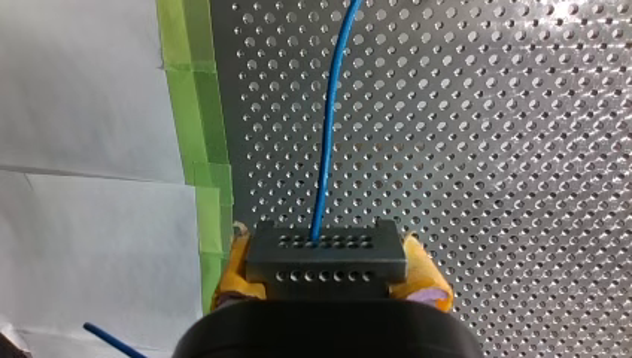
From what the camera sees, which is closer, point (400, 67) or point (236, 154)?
point (400, 67)

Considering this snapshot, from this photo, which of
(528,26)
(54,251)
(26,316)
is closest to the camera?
(528,26)

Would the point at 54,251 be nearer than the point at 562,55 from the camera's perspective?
No

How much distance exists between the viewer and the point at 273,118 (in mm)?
442

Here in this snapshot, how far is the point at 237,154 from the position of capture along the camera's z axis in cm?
46.1

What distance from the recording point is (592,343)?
1.668 feet

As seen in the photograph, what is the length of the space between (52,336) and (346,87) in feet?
1.74

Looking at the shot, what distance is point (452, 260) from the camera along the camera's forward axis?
48.5 centimetres

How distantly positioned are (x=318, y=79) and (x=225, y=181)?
145 millimetres

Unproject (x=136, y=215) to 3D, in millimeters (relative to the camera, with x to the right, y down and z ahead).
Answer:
(-204, 27, 507)

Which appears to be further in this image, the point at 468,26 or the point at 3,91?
the point at 3,91

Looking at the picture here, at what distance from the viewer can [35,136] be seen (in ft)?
1.59

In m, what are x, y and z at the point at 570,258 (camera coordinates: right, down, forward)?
(0.263, 0.070, 0.471)

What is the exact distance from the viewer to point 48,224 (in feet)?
1.73

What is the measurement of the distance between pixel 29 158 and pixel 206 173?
0.670 feet

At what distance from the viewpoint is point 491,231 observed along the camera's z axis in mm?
467

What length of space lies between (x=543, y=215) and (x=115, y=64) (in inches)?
17.70

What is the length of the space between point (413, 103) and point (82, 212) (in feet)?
1.26

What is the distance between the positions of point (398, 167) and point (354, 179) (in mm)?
47

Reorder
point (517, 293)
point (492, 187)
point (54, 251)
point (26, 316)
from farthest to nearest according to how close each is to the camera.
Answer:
point (26, 316) > point (54, 251) > point (517, 293) > point (492, 187)

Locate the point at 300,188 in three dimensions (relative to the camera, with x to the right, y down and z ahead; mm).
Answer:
(-19, -3, 469)

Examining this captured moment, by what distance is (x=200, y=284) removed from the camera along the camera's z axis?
1.736 ft

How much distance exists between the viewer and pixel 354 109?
431 mm
